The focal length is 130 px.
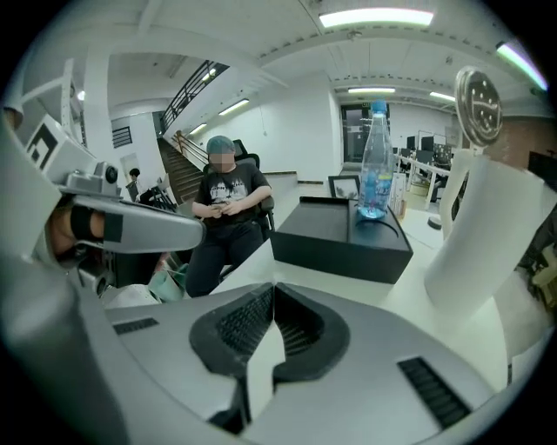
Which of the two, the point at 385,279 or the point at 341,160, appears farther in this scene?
the point at 341,160

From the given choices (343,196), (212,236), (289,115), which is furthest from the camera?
(289,115)

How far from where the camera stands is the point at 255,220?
0.88 m

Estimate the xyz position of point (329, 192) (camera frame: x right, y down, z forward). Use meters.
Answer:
(0.184, -0.098, 0.442)

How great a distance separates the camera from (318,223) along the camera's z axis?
0.28 metres

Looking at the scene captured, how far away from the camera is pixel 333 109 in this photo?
2.70 m

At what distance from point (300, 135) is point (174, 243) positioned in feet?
12.30

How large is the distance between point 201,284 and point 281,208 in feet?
7.06

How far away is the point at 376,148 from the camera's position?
0.19 metres

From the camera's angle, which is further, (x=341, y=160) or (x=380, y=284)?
(x=341, y=160)

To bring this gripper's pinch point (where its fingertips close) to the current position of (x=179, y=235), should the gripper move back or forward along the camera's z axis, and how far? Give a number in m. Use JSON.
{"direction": "back", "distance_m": 0.018}

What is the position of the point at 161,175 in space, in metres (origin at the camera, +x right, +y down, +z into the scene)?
(-2.616, -1.018, 2.306)

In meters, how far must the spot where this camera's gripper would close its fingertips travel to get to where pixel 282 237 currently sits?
0.14

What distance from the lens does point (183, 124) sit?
3.43 metres

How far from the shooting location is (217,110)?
3.40 m

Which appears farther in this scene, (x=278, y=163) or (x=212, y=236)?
(x=278, y=163)

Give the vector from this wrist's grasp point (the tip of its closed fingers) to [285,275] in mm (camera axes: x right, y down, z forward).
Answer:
(22, 56, 142)

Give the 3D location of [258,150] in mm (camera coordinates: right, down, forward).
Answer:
(-610, -2190, 3833)

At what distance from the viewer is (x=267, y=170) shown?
158.95 inches

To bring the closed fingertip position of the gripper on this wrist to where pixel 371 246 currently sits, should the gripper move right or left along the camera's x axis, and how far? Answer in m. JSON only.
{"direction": "right", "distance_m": 0.148}

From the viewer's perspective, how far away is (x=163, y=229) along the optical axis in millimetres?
77

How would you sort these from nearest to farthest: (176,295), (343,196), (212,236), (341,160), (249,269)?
(249,269) < (343,196) < (212,236) < (176,295) < (341,160)

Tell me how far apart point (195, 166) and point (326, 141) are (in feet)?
13.68

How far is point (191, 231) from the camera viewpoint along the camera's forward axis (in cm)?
9.5

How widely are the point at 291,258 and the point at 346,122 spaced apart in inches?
233.48

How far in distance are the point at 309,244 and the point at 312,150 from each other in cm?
352.2

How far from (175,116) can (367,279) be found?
22.520 feet
